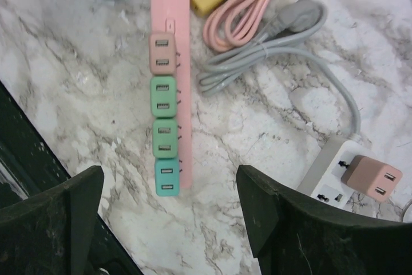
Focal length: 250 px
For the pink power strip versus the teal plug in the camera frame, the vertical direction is up.
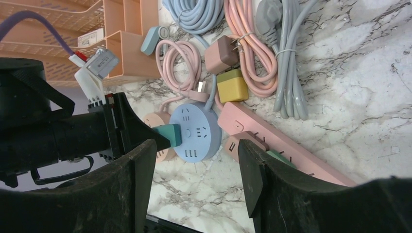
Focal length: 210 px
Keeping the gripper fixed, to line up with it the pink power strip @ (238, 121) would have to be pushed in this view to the left.
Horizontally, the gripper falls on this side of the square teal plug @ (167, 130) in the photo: right
